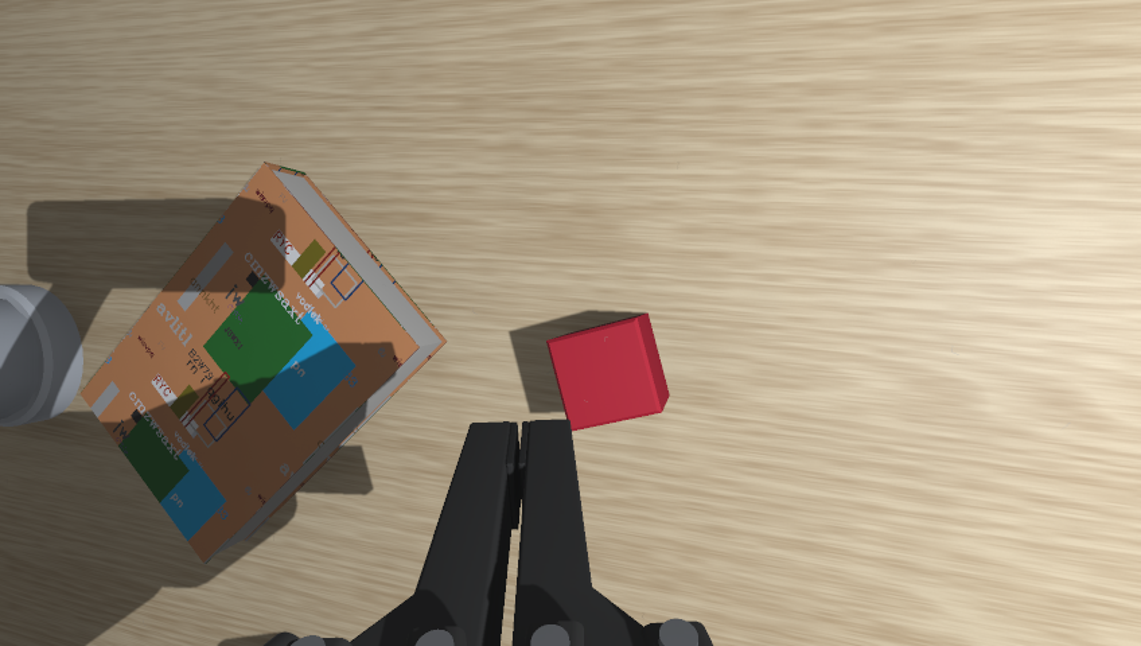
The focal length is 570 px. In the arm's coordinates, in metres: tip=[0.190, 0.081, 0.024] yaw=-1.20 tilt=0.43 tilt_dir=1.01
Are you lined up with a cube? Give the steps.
Cube: pixel (608, 373)
Spot straight below the gripper: (619, 369)
Error right in the image ≈ -0.005 m
Error up in the image ≈ -0.001 m
Image right, in the arm's axes = (cos(yaw), sin(yaw)) = (cos(-1.20), sin(-1.20)) = (0.362, -0.932)
Image up, in the arm's axes = (-sin(yaw), cos(yaw)) = (0.932, 0.362)
Move = error right · image right + error up · image up = -0.005 · (0.362, -0.932) + (-0.001) · (0.932, 0.362) = (-0.003, 0.004) m
Goal = tip + move = (0.190, 0.081) + (-0.003, 0.004) = (0.187, 0.085) m
Distance to move = √((-0.003)² + 0.004²) = 0.005 m
Lined up (within 0.02 m)? 0.005 < 0.02, so yes
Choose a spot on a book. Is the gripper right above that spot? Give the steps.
Book: pixel (259, 361)
Spot straight below the gripper: (619, 369)
Error right in the image ≈ -0.190 m
Error up in the image ≈ 0.003 m
Image right, in the arm's axes = (cos(yaw), sin(yaw)) = (cos(-1.20), sin(-1.20)) = (0.362, -0.932)
Image up, in the arm's axes = (-sin(yaw), cos(yaw)) = (0.932, 0.362)
Move = error right · image right + error up · image up = -0.190 · (0.362, -0.932) + 0.003 · (0.932, 0.362) = (-0.066, 0.178) m
Goal = tip + move = (0.190, 0.081) + (-0.066, 0.178) = (0.124, 0.259) m
Distance to move = √((-0.066)² + 0.178²) = 0.190 m
Lined up (within 0.02 m)? 0.190 ≥ 0.02, so no
